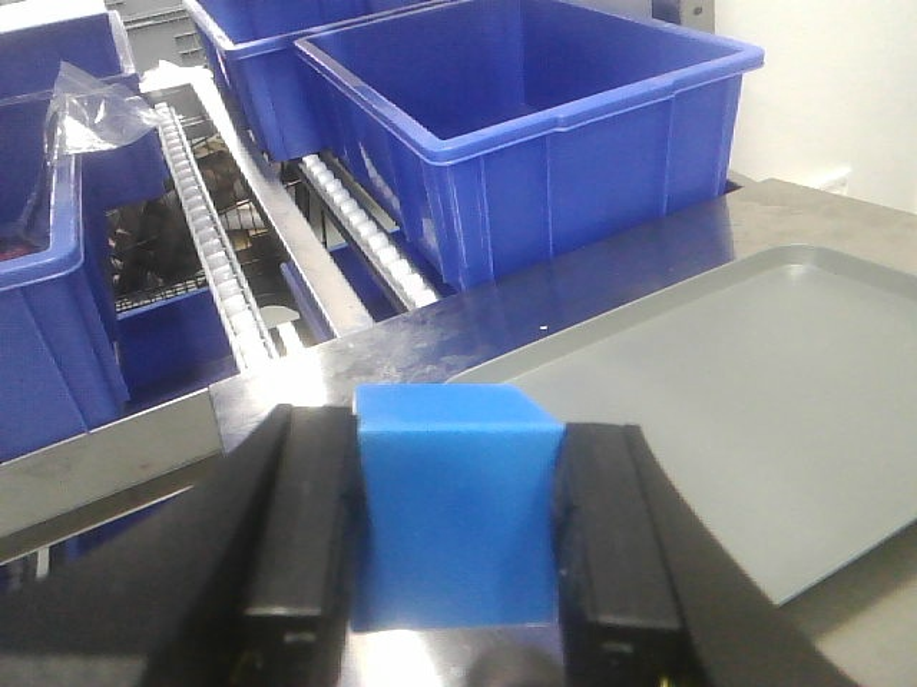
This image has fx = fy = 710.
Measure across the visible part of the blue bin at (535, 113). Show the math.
True size ≈ 46.9 cm
Opposite edges: (351, 171), (752, 46)
Size in the image = √((752 − 351)² + (171 − 46)²) = 420 px
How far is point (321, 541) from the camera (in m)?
0.09
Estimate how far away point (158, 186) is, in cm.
95.4
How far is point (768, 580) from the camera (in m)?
0.34
